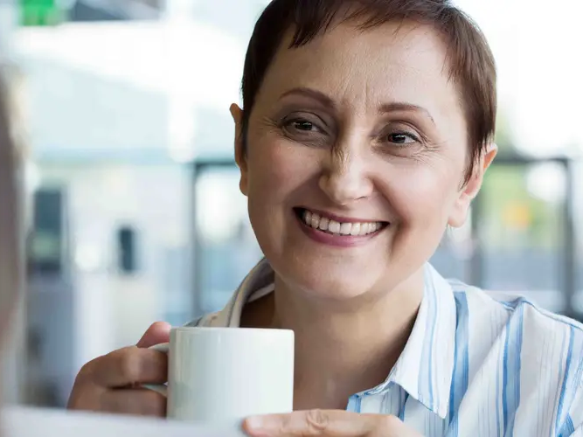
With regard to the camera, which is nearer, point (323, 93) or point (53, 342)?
point (323, 93)

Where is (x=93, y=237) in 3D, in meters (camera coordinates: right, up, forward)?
(-1.60, -0.15, 7.83)

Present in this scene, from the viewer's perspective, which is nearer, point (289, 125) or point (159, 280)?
point (289, 125)

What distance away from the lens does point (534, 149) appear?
22.9 feet

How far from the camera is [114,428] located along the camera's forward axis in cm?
49

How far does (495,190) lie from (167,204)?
8.40ft

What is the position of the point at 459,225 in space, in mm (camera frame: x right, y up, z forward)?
(207, -9, 1215)

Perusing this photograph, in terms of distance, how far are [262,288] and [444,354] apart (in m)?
0.31

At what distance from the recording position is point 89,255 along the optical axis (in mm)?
7614

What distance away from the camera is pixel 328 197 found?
106cm

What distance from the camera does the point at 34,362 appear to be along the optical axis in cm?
594

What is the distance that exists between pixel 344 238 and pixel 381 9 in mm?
262

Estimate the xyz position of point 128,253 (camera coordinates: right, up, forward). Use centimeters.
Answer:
(-128, -27, 764)

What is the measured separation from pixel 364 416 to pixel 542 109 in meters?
6.49

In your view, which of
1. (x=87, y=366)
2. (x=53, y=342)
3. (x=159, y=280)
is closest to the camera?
(x=87, y=366)

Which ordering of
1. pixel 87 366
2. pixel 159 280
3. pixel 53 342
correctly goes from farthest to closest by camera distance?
pixel 159 280
pixel 53 342
pixel 87 366

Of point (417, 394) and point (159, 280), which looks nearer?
point (417, 394)

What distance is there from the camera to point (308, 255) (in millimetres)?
1082

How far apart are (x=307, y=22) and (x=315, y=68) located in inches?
2.4

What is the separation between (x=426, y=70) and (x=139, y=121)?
7216 mm

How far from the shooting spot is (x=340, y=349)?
1174 millimetres

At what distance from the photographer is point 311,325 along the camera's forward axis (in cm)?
118

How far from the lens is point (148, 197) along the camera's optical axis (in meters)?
7.91
